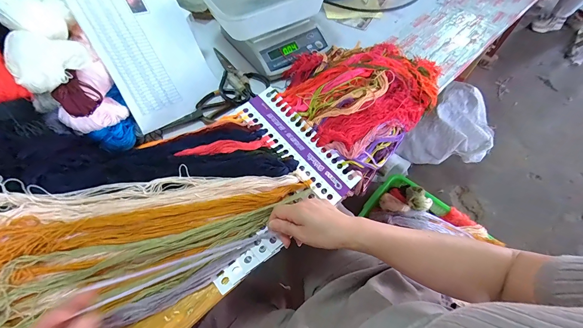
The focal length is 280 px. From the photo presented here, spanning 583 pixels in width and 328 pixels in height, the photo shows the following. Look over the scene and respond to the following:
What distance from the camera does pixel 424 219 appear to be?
91.3 cm

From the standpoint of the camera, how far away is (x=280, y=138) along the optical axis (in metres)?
0.494

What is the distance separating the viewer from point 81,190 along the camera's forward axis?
17.08 inches

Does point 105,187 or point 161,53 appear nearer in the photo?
point 105,187

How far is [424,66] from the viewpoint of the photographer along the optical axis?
65.9 centimetres

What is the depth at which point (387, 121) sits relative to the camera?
55.2 centimetres

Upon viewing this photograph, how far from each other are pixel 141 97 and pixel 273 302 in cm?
57.4

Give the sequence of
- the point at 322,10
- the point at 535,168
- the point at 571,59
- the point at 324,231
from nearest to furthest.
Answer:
the point at 324,231 < the point at 322,10 < the point at 535,168 < the point at 571,59

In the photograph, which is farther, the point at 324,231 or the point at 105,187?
the point at 105,187

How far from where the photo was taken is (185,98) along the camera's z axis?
590mm

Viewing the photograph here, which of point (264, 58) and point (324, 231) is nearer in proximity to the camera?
point (324, 231)

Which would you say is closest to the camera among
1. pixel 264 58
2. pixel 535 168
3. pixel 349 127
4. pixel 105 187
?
pixel 105 187

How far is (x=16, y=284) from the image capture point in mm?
376

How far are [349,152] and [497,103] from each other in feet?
4.722

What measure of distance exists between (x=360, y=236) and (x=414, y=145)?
2.700 feet

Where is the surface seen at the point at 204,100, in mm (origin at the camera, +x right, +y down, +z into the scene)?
(-186, -136, 598)

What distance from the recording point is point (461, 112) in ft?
3.365

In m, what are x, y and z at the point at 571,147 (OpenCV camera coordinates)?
(1.368, -0.081, 1.363)

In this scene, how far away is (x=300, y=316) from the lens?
46.6 cm

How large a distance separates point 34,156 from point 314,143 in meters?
0.438

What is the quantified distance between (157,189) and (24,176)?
19.1 centimetres

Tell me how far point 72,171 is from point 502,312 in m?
0.578

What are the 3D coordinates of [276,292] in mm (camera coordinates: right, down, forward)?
(-40, 338, 735)
